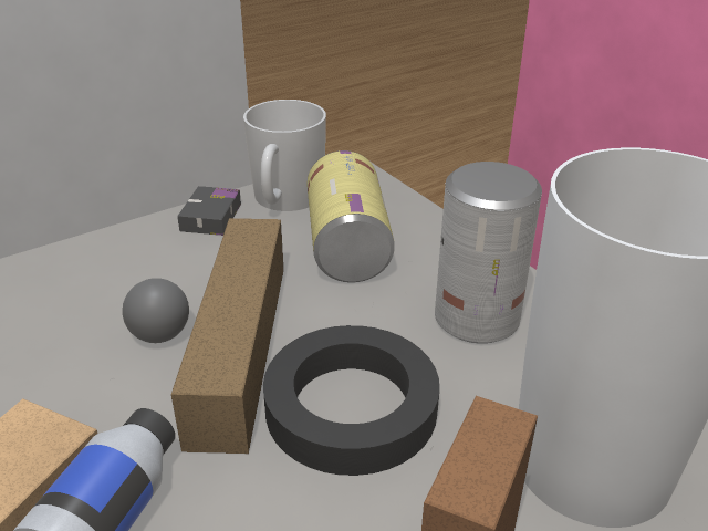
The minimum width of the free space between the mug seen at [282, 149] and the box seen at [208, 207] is 1.4 cm.
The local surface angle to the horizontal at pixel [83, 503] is 23°.
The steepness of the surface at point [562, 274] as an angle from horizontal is 89°.
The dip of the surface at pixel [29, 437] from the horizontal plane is 0°.
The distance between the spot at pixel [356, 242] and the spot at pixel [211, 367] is 18.2 cm.
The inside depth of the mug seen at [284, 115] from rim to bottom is 8.2 cm.
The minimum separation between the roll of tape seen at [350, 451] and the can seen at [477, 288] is 4.6 cm.
